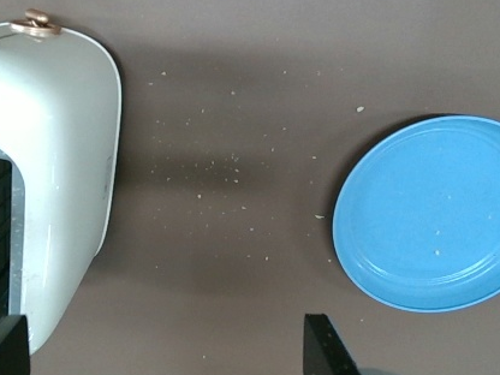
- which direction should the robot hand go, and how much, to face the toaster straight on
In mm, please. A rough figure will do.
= left: 91; up: 80
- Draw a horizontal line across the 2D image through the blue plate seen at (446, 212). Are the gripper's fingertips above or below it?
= below
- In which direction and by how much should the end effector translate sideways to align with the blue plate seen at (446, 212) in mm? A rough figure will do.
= right: 246
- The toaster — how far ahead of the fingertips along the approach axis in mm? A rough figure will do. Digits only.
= 106
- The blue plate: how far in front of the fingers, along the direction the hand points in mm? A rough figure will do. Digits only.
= 274
